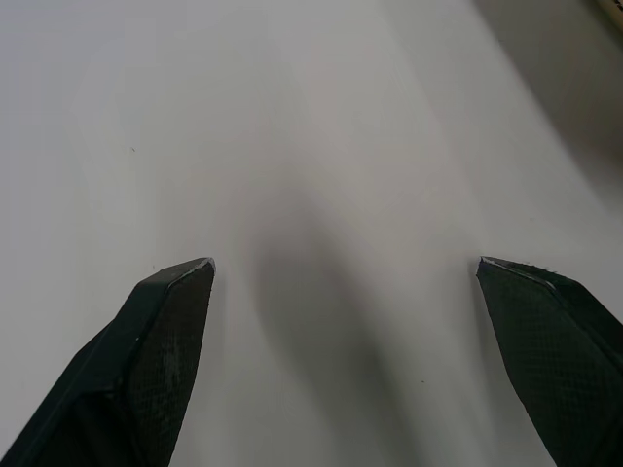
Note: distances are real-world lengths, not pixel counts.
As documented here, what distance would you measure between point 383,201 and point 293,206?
2.7cm

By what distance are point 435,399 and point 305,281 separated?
0.046 meters

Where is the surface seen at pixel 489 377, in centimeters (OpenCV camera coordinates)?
(4.4, 3.6, 9.5)

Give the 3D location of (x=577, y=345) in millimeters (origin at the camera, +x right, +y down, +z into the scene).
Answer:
(44, 19, 64)

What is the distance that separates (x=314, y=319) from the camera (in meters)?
0.107

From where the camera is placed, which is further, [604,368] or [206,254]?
[206,254]

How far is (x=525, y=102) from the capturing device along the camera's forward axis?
11.5 centimetres

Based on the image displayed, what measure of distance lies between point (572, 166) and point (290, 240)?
8.3 centimetres

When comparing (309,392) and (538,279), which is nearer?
(538,279)

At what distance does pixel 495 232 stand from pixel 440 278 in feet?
0.066

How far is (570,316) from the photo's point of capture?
2.58 inches

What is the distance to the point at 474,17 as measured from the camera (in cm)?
12.6

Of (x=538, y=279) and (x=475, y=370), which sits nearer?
(x=538, y=279)

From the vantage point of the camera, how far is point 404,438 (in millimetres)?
95

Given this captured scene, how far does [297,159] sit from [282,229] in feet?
0.075

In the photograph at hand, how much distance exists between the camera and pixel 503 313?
0.087 meters

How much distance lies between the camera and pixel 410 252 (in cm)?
10.7

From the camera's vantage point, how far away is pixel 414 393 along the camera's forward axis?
0.098m

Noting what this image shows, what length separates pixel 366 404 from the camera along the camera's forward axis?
0.325 feet

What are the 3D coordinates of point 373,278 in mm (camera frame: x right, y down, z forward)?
(17, 12, 107)

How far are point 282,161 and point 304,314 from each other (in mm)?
48
